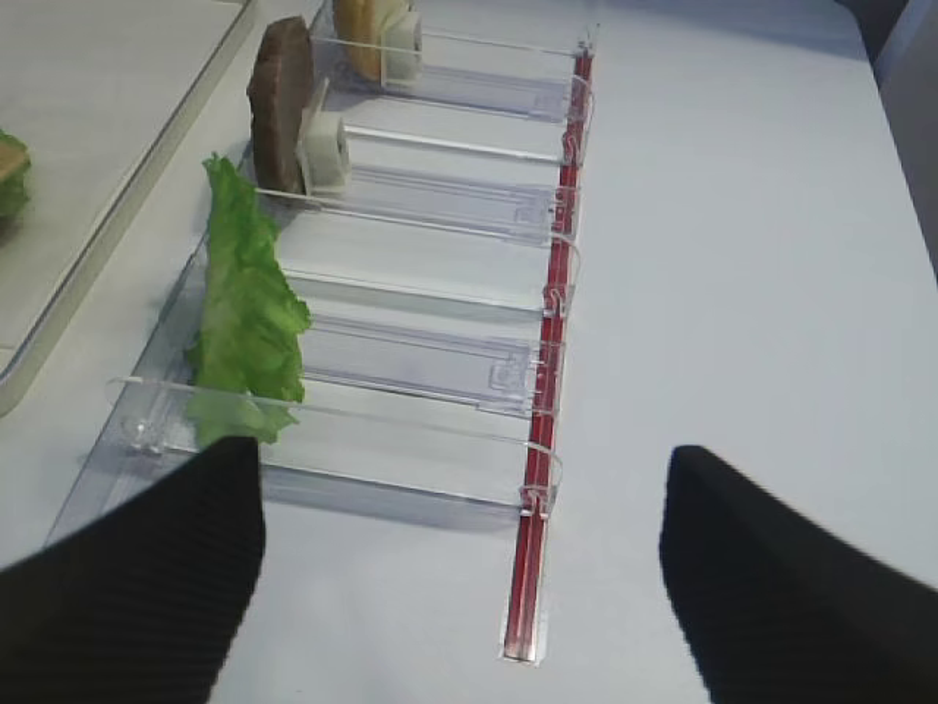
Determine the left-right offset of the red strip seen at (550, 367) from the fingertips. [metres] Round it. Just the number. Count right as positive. 0.04
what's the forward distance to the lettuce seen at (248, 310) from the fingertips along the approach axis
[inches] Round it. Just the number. 6
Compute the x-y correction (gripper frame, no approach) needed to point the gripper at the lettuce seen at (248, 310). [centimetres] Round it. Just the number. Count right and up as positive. -8, -2
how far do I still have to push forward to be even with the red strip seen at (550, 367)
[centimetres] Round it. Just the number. 21
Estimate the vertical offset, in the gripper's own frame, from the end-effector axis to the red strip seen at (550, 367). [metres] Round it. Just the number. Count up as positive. -0.07
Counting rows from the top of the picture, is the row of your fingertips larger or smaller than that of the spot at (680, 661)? smaller
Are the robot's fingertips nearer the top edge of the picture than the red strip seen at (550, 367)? no
